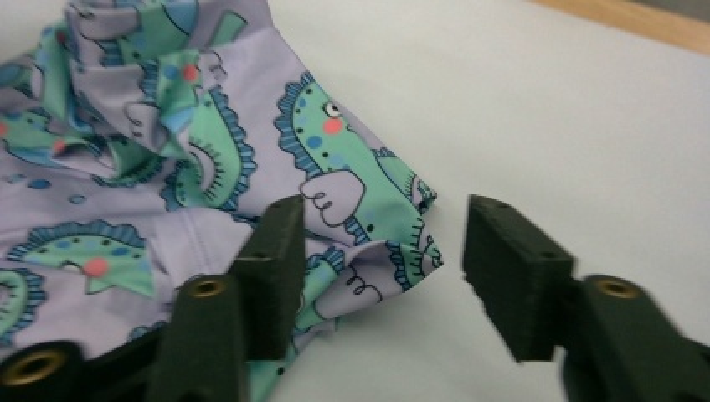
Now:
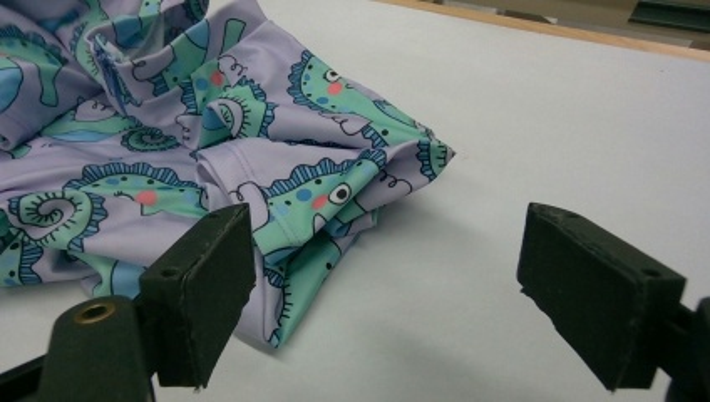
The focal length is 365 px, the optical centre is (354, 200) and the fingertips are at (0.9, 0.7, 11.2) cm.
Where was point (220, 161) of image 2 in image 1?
[171, 244]
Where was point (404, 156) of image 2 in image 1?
[373, 257]
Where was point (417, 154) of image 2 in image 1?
[391, 256]
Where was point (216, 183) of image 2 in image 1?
[166, 271]
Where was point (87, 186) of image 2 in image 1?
[34, 252]
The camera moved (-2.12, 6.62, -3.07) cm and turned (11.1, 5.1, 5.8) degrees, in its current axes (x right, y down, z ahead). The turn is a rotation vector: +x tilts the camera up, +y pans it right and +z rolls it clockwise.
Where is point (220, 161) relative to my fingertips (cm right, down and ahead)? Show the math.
Match in image 1: (171, 244)
Lens distortion: small
With the camera's turn undone = (171, 244) rotated by (-11.1, -5.1, -5.8) degrees = (127, 345)
Disparity in y = 345 - 161 = 184 px
Pixels from centre = 345 - 200 = 145 px
Depth = (focal length * move down - pixels from centre * move ahead) / disparity = (365 * 6.62 - 145 * (-3.07)) / 184 = (2416.3 - (-445.15)) / 184 = 2861.45 / 184 = 15.6 cm
Right of the camera = (x - centre x) * depth / focal length = (220 - 354) * 15.6 / 365 = -5.7 cm
Down from the camera = (y - centre y) * depth / focal length = (161 - 200) * 15.6 / 365 = -1.7 cm
From the fingertips = (right, down, depth) - fingertips = (-5.7, -1.7, 15.6) - (0.9, 0.7, 11.2) = (-6.6, -2.4, 4.4) cm
Between the fingers? no
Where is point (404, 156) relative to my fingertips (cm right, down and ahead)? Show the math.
Match in image 1: (373, 257)
Lens distortion: small
With the camera's turn undone = (373, 257) rotated by (-11.1, -5.1, -5.8) degrees = (350, 332)
Disparity in y = 332 - 156 = 176 px
Pixels from centre = 332 - 200 = 132 px
Depth = (focal length * move down - pixels from centre * move ahead) / disparity = (365 * 6.62 - 132 * (-3.07)) / 176 = (2416.3 - (-405.24)) / 176 = 2821.54 / 176 = 16.0 cm
Right of the camera = (x - centre x) * depth / focal length = (404 - 354) * 16.0 / 365 = 2.2 cm
Down from the camera = (y - centre y) * depth / focal length = (156 - 200) * 16.0 / 365 = -1.9 cm
From the fingertips = (right, down, depth) - fingertips = (2.2, -1.9, 16.0) - (0.9, 0.7, 11.2) = (1.3, -2.6, 4.8) cm
Between the fingers? no
